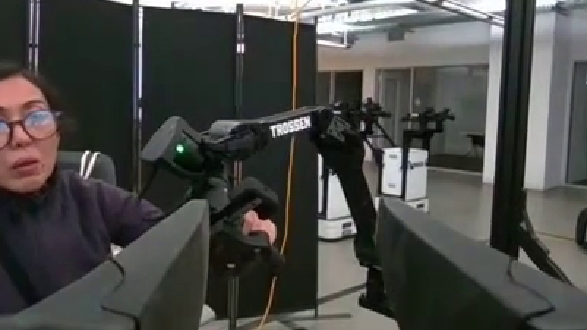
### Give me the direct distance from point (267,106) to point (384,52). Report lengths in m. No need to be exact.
3.27 m or so.

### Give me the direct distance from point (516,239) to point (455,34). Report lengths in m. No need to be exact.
4.92 m or so.

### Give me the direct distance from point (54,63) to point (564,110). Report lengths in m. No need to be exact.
5.41 m or so.

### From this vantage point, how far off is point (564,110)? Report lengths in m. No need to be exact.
Depth: 5.54 m.

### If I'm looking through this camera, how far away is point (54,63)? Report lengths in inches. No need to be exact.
Depth: 74 in.

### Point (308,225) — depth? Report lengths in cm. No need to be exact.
It's about 277 cm away.

